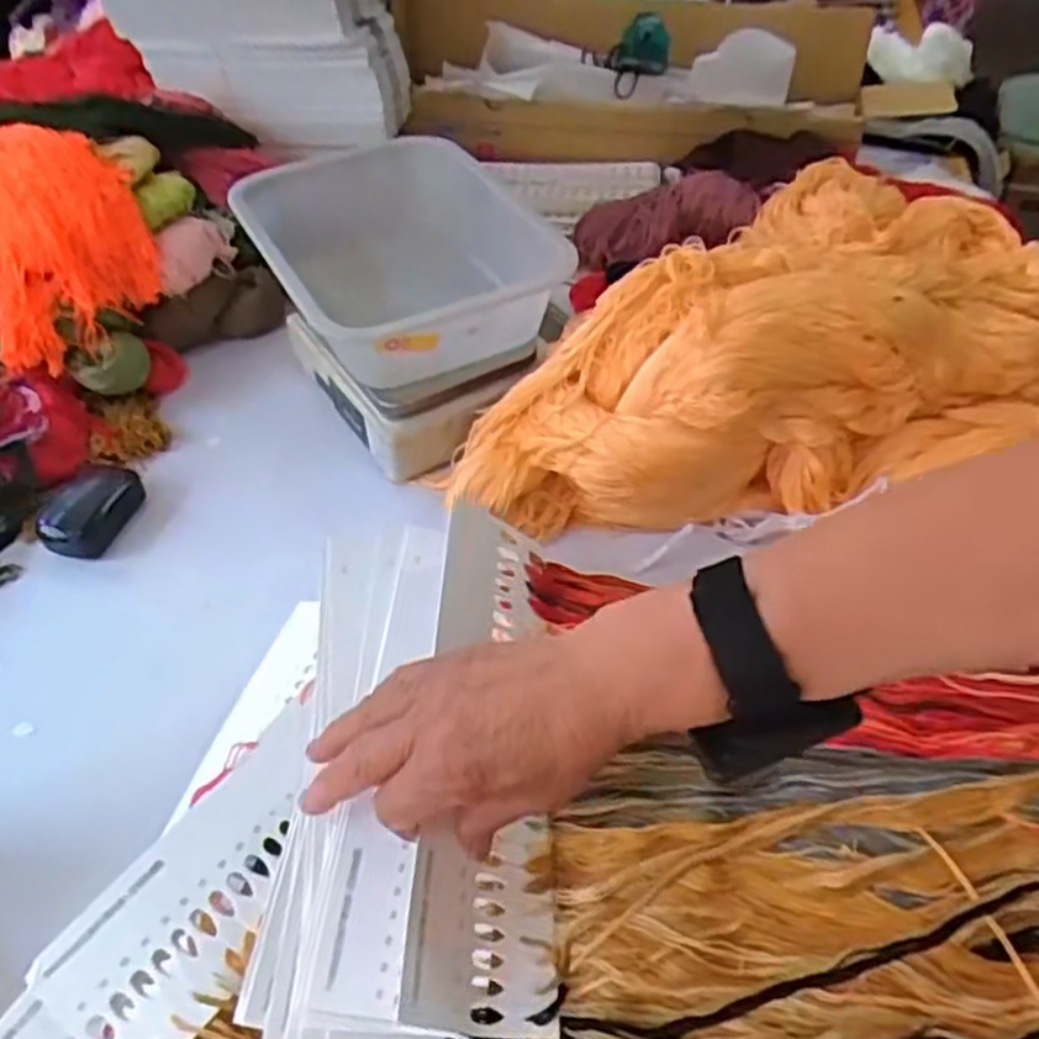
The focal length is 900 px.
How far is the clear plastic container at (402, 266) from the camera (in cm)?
74.3
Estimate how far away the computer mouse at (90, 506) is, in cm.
67.1
